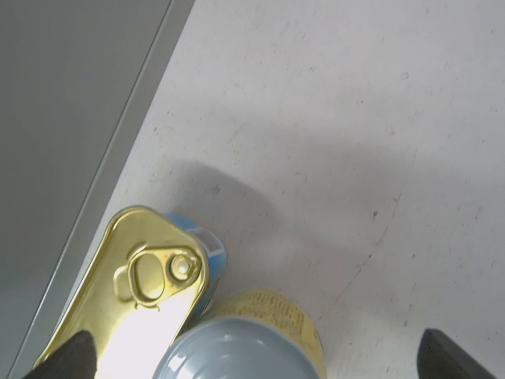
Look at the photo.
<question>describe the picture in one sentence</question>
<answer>A rectangular pull-tab tin and a round container with a lid stand side by side on a scuffed pale surface, with dark gripper fingertips at the bottom corners.</answer>
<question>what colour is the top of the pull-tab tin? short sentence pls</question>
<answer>The top of the tin is gold.</answer>
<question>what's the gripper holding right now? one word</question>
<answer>Nothing</answer>
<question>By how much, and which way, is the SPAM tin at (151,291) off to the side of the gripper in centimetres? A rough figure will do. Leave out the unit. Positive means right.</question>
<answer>-4</answer>
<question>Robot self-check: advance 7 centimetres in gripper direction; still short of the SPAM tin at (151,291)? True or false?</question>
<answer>False</answer>
